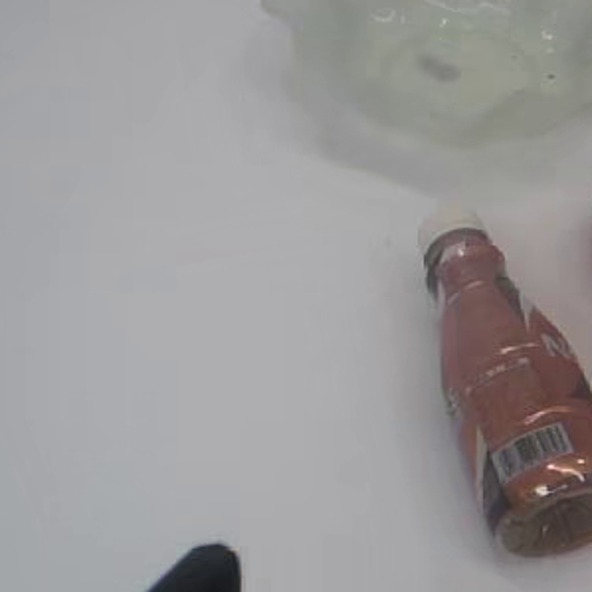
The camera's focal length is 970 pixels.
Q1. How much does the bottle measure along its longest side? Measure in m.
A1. 0.151

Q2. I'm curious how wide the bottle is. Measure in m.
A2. 0.054

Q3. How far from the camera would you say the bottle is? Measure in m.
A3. 0.368

